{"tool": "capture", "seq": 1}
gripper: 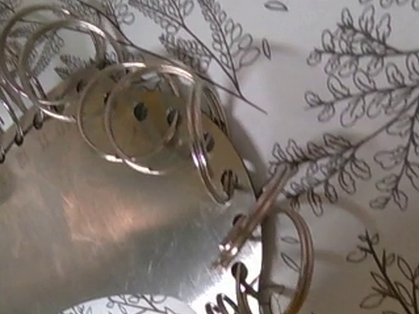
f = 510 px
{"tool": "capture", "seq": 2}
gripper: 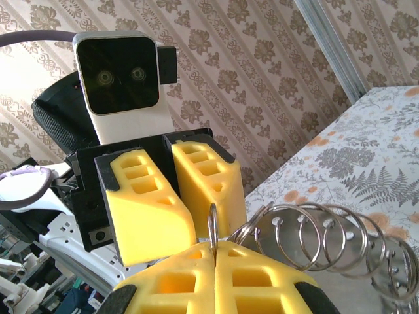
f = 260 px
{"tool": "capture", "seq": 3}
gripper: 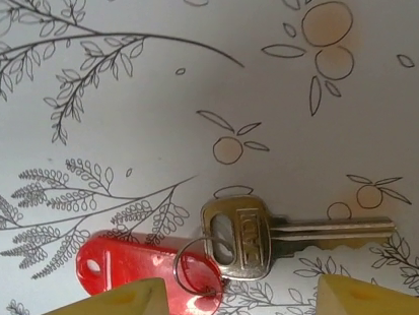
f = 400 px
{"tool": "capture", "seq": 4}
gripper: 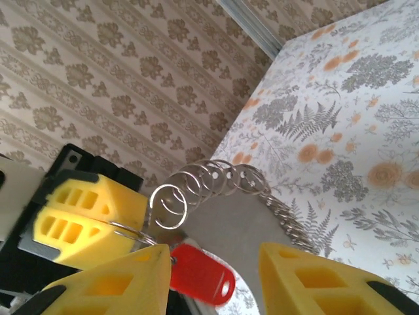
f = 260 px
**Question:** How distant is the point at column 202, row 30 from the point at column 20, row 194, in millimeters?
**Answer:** roughly 762mm

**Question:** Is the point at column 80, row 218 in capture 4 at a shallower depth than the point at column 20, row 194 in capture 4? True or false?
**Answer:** true

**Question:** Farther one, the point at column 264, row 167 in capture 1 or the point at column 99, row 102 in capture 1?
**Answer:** the point at column 99, row 102 in capture 1

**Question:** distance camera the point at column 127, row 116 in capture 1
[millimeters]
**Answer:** roughly 119mm

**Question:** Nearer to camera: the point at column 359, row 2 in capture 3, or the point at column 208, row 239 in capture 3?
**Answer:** the point at column 359, row 2 in capture 3

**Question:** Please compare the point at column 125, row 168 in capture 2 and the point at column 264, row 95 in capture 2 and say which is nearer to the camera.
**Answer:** the point at column 125, row 168 in capture 2

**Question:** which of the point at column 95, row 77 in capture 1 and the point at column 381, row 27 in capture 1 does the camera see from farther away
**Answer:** the point at column 95, row 77 in capture 1

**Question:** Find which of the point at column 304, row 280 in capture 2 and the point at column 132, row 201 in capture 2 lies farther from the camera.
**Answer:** the point at column 132, row 201 in capture 2

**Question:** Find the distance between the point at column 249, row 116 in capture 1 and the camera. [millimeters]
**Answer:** roughly 102mm

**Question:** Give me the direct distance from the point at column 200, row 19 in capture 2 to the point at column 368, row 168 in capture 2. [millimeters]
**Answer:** roughly 571mm

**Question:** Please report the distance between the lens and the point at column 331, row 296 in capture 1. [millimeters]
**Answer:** roughly 93mm

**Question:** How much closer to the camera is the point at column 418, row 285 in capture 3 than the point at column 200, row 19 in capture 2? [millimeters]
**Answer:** 602mm

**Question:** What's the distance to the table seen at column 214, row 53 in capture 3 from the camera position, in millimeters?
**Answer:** roughly 108mm

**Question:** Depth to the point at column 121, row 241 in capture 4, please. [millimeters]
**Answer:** roughly 128mm

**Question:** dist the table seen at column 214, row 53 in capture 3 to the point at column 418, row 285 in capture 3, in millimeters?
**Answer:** roughly 83mm

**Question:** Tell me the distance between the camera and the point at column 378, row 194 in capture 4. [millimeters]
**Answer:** roughly 330mm

